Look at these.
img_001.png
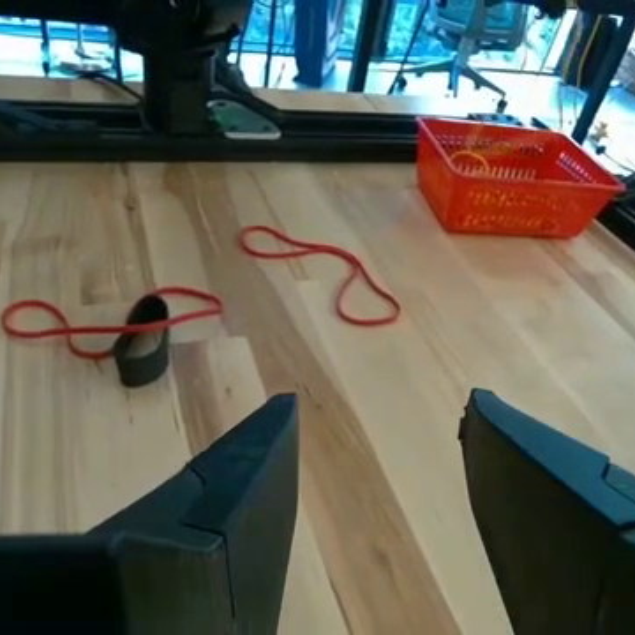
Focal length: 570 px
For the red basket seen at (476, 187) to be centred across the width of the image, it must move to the left.
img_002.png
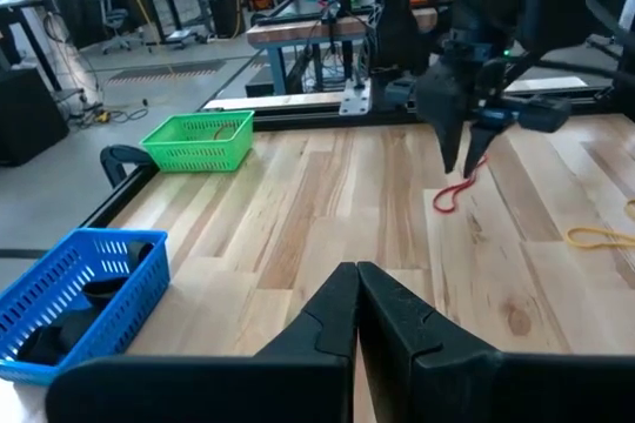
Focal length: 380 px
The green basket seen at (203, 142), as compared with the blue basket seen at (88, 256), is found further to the right in the image.
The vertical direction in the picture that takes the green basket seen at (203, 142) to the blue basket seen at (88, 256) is down.
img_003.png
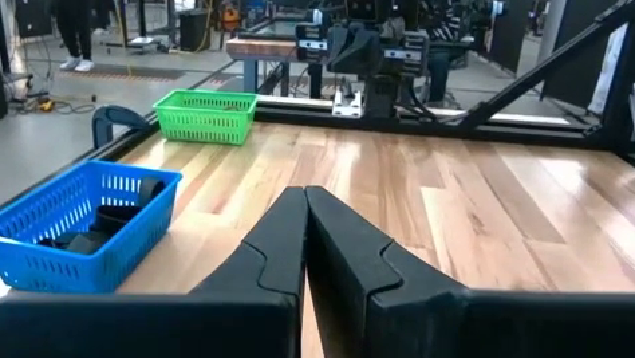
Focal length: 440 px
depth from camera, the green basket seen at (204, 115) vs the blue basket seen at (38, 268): farther
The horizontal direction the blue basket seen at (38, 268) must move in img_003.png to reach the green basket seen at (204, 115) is right.
